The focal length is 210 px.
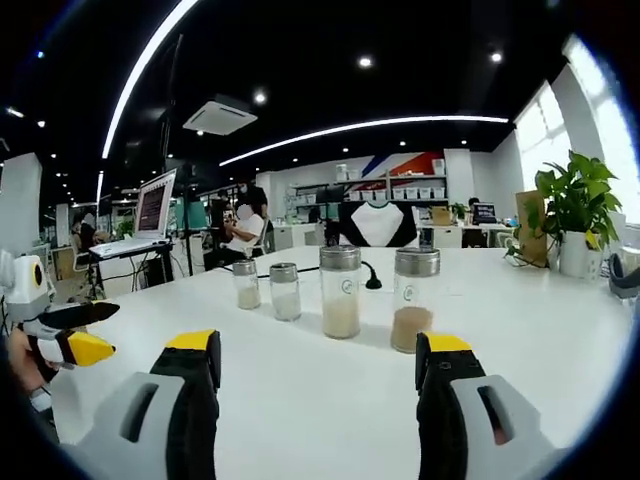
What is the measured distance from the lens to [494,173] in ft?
11.278

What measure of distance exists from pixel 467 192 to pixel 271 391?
17.015ft

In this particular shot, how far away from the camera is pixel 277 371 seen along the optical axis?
196mm

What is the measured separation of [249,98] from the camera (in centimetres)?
256.3

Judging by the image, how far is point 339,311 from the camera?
25.8 cm

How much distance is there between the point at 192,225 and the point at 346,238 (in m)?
1.349

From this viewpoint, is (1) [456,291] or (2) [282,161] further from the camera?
(2) [282,161]

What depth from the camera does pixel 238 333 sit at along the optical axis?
0.276m

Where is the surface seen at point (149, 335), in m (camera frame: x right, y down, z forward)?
(-0.267, 0.152, 0.226)

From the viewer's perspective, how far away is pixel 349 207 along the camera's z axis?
1280 millimetres

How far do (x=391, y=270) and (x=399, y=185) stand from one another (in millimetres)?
4692

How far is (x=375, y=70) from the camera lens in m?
2.067

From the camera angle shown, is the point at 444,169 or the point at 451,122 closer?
the point at 451,122

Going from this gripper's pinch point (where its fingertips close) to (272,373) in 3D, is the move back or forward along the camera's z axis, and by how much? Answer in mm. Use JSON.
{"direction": "forward", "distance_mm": 65}

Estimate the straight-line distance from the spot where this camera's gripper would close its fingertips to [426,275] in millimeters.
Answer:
127

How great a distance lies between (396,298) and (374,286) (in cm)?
21.9

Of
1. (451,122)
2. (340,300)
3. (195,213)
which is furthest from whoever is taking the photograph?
(451,122)

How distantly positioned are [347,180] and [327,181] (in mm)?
571

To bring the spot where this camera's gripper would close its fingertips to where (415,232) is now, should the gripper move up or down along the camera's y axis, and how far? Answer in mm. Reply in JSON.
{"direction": "up", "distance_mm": 95}

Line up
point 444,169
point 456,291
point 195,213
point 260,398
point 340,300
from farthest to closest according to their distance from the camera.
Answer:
point 444,169 > point 195,213 > point 456,291 > point 340,300 > point 260,398

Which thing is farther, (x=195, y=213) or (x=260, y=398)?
(x=195, y=213)

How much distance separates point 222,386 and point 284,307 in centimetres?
16.8

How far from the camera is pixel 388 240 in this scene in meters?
1.172

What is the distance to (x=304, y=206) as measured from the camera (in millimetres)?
5675

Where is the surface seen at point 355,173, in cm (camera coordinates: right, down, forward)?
(95.2, -169.3, 518.3)

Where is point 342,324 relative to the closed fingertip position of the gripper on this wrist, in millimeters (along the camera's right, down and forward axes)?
(20, 56, 131)

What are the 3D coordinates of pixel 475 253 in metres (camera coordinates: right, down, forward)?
(0.668, 0.060, 0.715)
